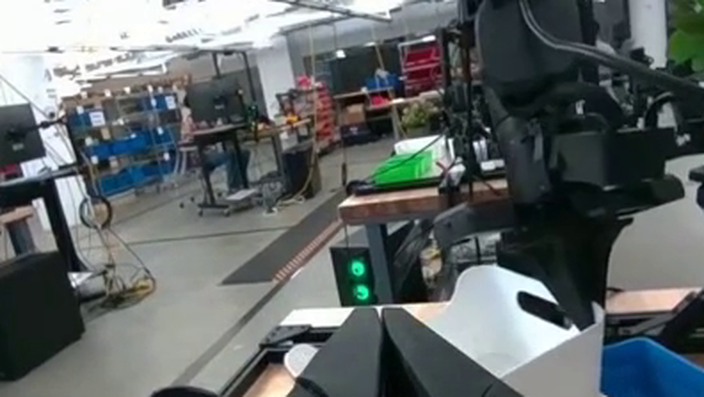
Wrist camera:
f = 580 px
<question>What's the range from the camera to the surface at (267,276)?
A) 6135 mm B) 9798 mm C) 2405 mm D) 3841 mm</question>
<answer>D) 3841 mm</answer>
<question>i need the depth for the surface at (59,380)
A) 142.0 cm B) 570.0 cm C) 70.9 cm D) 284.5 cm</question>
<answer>D) 284.5 cm</answer>
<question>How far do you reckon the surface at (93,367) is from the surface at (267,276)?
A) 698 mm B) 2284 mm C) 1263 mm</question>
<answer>C) 1263 mm</answer>
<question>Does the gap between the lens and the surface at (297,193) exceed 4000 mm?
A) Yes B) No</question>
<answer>A) Yes</answer>
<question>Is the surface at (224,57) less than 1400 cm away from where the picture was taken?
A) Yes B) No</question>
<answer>A) Yes</answer>
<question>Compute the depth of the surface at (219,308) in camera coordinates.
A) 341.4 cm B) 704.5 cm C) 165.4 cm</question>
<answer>A) 341.4 cm</answer>
